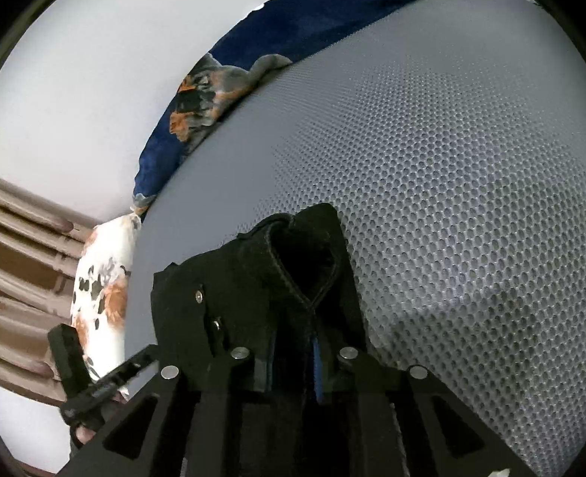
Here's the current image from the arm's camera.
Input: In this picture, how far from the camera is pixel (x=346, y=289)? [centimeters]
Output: 12.9
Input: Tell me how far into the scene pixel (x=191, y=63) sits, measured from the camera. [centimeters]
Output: 35.4
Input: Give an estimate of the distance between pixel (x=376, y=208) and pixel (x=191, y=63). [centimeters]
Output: 49.5
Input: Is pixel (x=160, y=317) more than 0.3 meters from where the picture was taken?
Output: no
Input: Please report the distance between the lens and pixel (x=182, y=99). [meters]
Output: 0.363
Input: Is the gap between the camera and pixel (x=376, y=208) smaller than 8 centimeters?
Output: no
